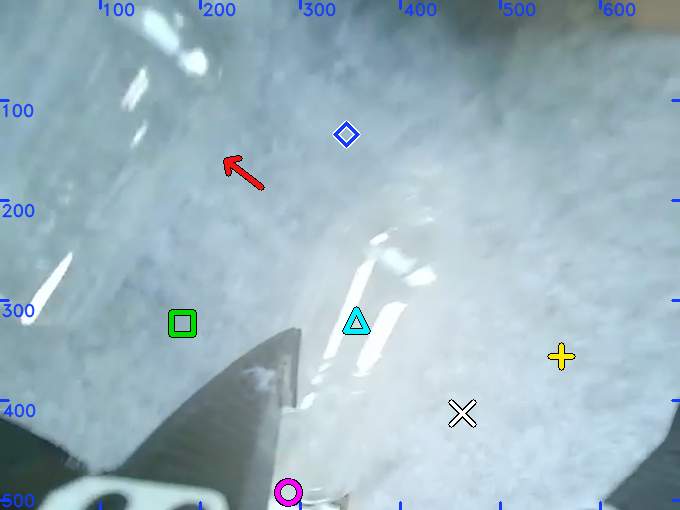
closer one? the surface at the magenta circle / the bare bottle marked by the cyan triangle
the bare bottle marked by the cyan triangle

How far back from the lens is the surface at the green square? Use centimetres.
17.3 centimetres

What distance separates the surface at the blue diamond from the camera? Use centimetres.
14.1 centimetres

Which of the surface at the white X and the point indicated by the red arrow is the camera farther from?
the surface at the white X

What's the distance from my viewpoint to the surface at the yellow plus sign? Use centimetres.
17.2 centimetres

